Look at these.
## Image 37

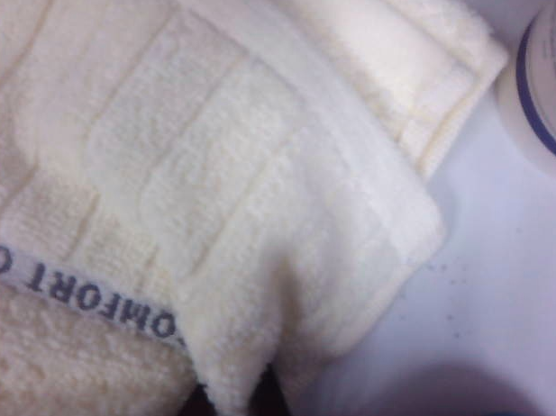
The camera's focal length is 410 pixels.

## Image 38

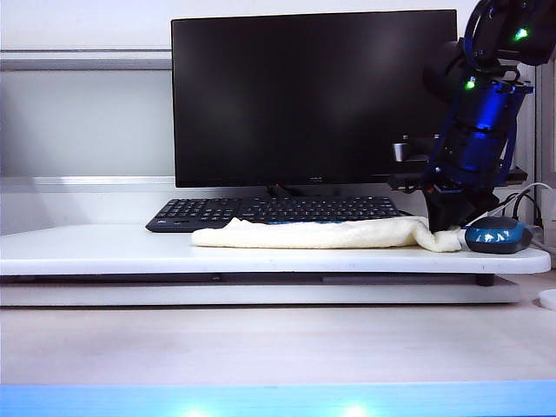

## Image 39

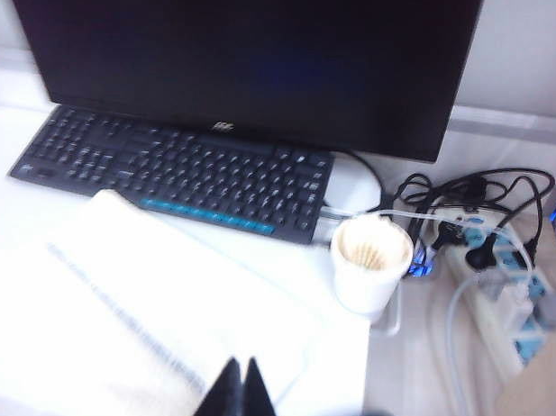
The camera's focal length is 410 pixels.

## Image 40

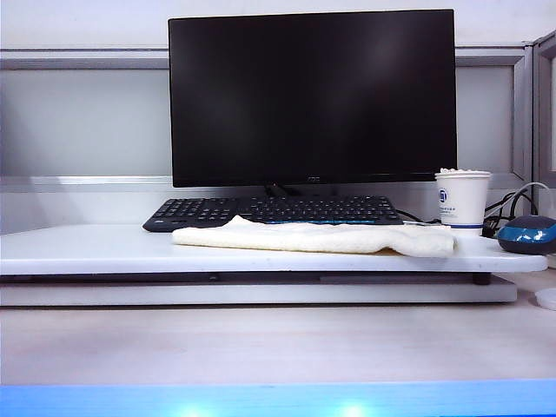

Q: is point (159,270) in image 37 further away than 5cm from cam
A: yes
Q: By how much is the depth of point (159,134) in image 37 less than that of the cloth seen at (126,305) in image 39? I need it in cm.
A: 32.5cm
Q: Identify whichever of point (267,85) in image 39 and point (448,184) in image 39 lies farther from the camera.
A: point (448,184) in image 39
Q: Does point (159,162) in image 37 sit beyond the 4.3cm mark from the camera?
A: yes
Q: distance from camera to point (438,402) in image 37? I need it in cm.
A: 11.6cm
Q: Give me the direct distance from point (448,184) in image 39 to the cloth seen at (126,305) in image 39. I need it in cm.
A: 46.8cm
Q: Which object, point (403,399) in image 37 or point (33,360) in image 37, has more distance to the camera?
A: point (403,399) in image 37
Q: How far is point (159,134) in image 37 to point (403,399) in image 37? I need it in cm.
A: 9.7cm
